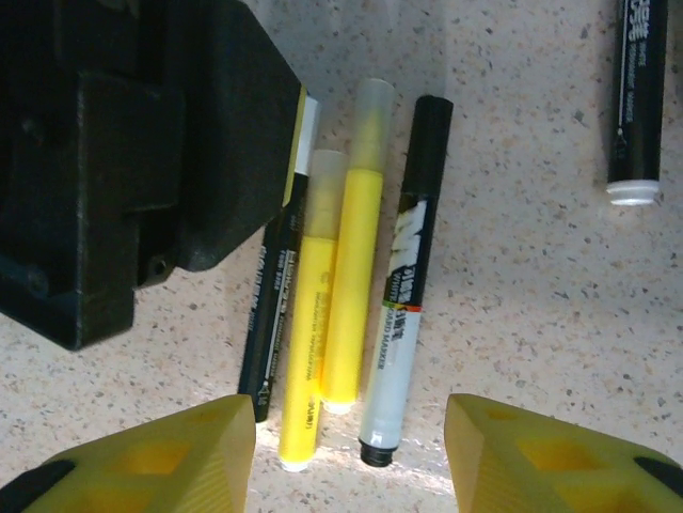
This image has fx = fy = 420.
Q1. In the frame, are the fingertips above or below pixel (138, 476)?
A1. The fingertips appear above pixel (138, 476) in the frame.

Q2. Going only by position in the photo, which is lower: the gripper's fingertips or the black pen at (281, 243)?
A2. In the photo, the gripper's fingertips appear lower than the black pen at (281, 243).

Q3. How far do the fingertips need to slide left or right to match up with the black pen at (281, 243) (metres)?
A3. About 0.027 m to the left, I think.

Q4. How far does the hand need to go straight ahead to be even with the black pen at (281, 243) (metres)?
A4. Around 0.089 m forward.

